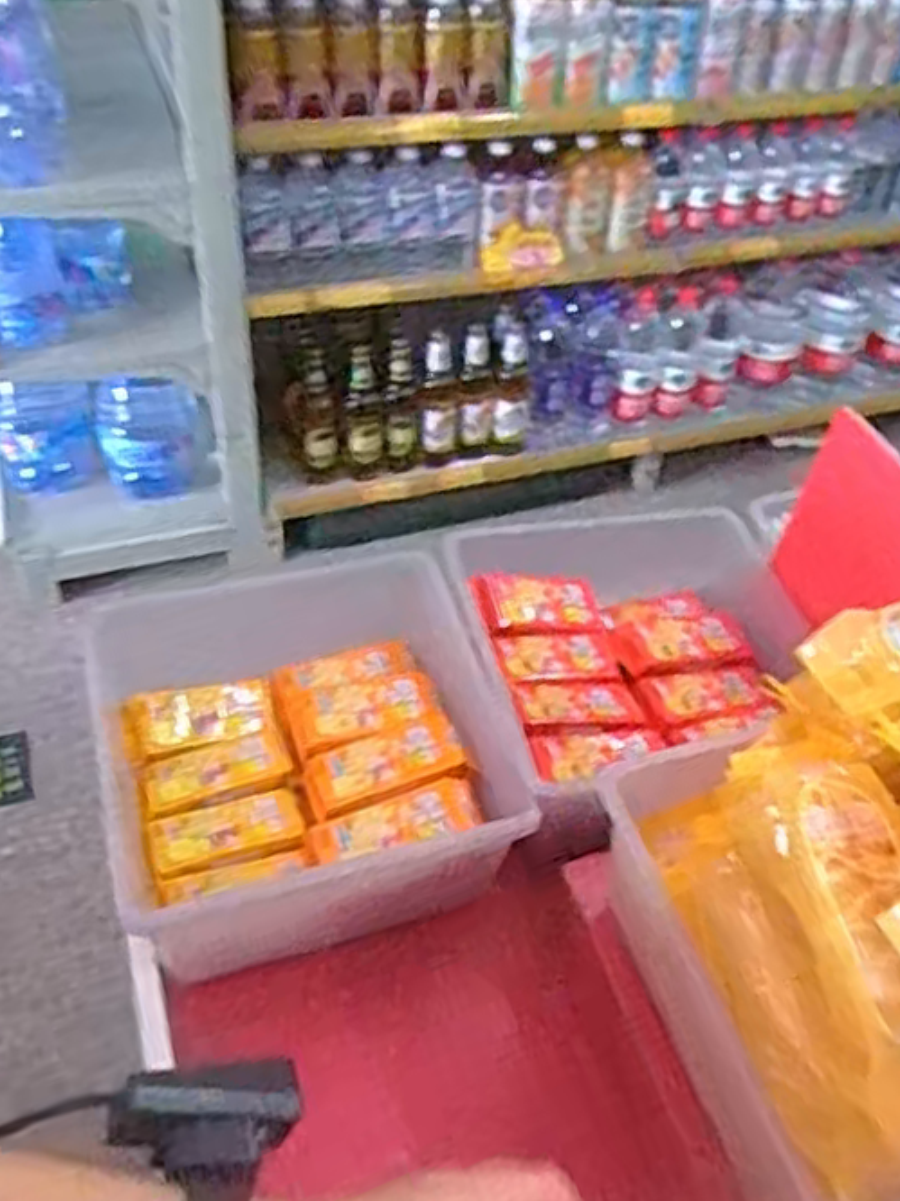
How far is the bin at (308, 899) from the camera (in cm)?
90.7
